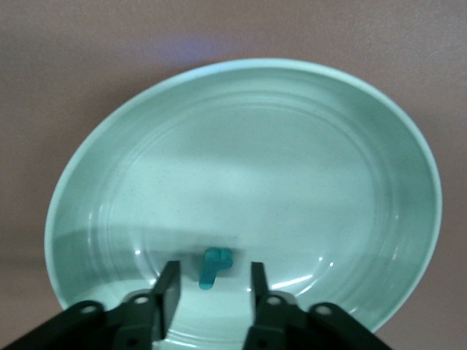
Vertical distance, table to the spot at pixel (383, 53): 0 mm
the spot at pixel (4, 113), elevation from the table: 0 mm
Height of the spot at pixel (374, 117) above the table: 19 mm
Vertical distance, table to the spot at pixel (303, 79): 20 mm
